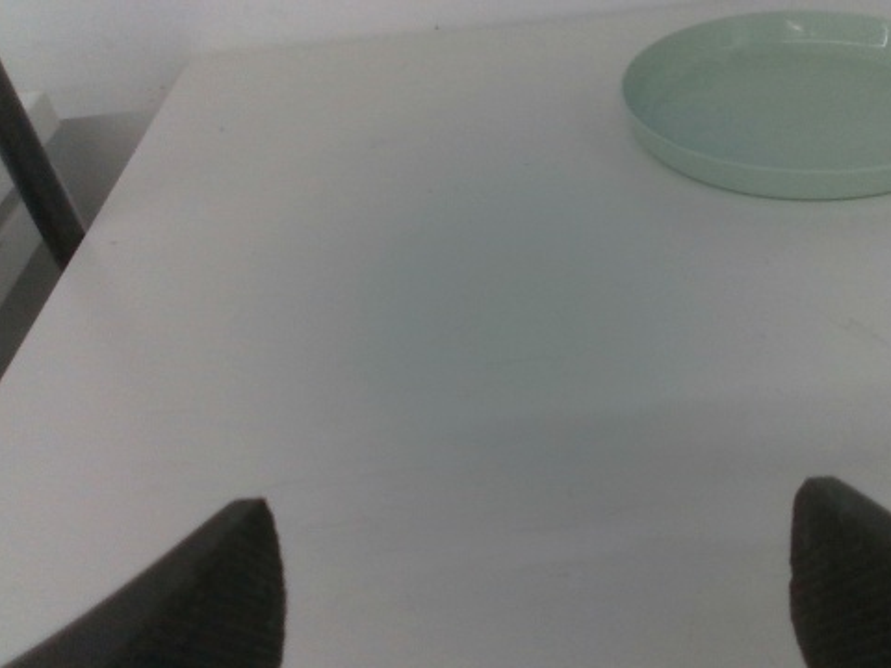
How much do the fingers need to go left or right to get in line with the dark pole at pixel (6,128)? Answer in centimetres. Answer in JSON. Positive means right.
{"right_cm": -23.4}

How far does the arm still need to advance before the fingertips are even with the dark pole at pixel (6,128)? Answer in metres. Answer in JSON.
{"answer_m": 0.294}

